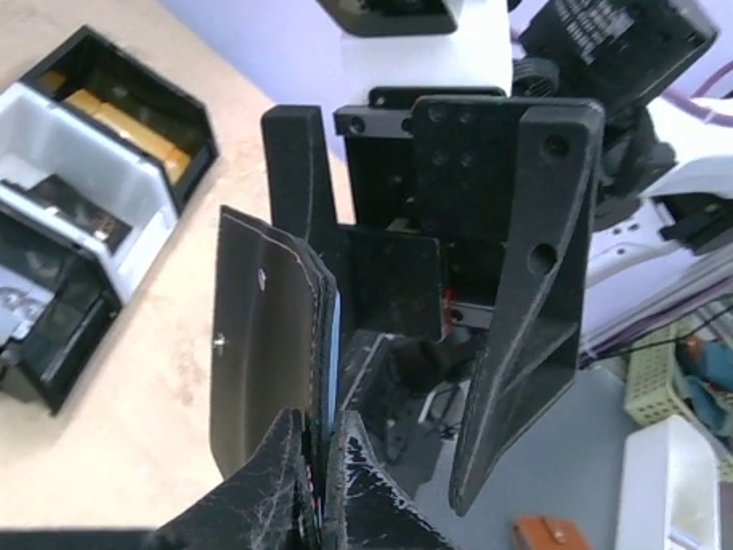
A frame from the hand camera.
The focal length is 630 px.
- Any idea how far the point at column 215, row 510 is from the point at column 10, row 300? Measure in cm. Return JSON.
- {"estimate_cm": 52.3}
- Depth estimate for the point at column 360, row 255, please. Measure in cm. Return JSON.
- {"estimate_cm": 24.7}
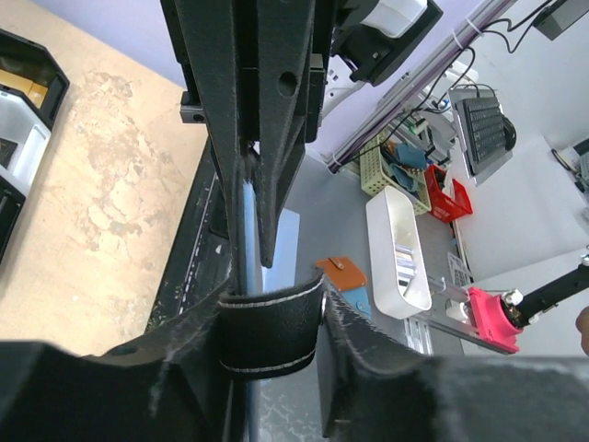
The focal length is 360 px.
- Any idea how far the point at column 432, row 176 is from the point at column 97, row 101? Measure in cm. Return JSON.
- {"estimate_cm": 282.2}
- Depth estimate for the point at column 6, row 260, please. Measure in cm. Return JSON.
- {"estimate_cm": 44.0}
